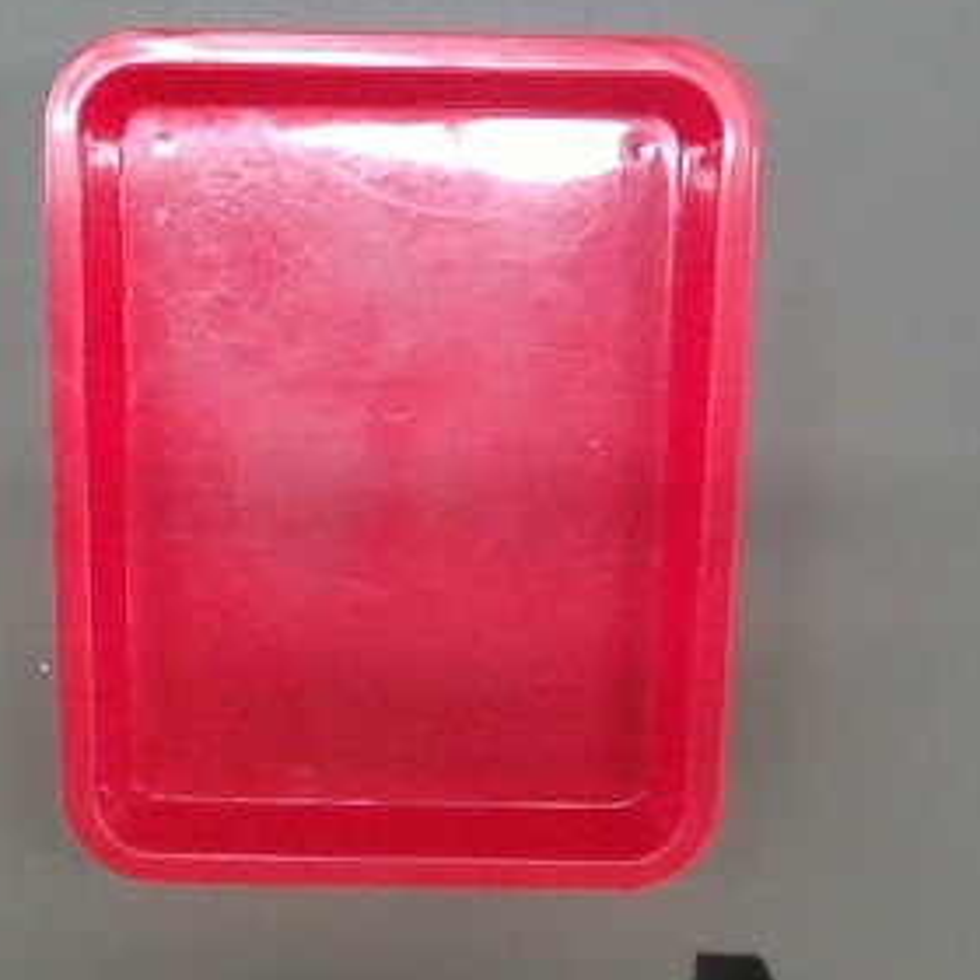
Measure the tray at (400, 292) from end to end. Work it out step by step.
Real size ≈ 33.0 cm
Edge pixels: (391, 884), (403, 37)
Apparent size = √((403 - 391)² + (884 - 37)²) = 847 px
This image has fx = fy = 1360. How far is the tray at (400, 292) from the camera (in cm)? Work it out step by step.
Depth = focal length × real size / apparent size = 1360 × 33.0 / 847 = 53.0 cm
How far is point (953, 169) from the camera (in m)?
0.53
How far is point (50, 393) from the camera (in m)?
0.52
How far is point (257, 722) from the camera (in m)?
0.57
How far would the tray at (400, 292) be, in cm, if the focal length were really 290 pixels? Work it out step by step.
Depth = focal length × real size / apparent size = 290 × 33.0 / 847 = 11.3 cm
